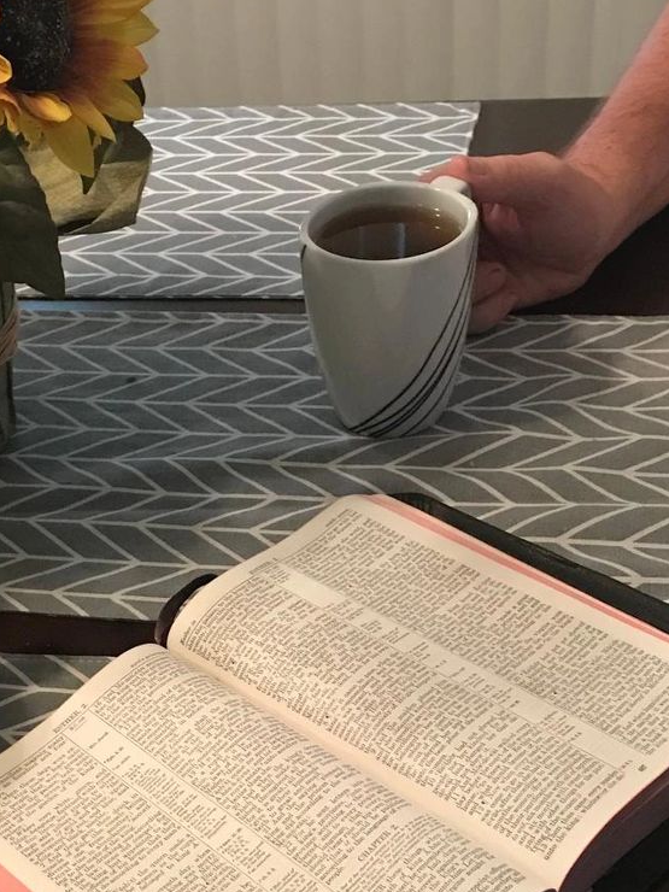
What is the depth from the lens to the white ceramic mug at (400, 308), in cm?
80.8
